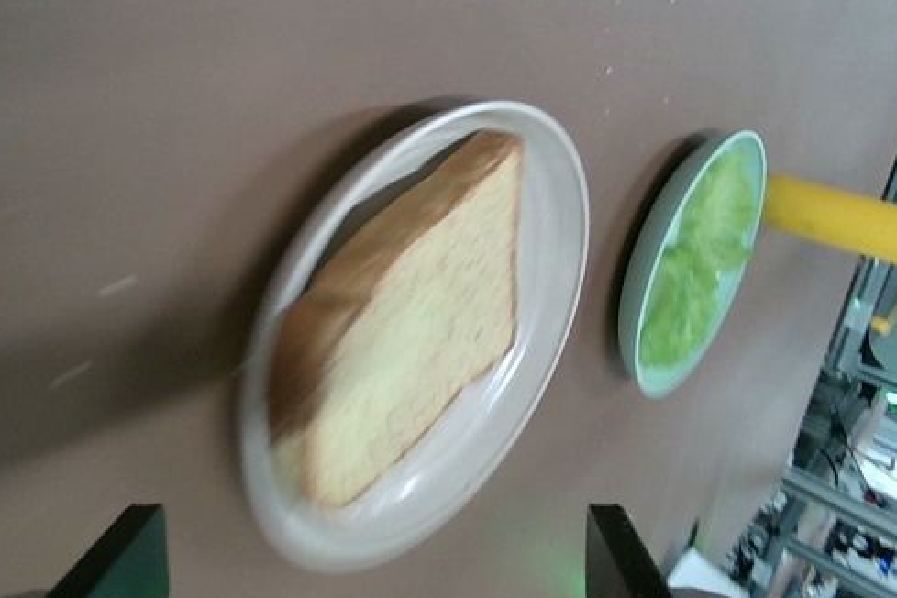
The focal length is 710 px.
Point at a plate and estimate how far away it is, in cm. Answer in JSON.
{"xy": [431, 481], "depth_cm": 34.1}
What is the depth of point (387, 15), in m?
0.246
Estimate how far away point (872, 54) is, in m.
0.831
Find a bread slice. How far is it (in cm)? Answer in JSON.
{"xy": [404, 320], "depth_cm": 25.1}
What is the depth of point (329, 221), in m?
0.227
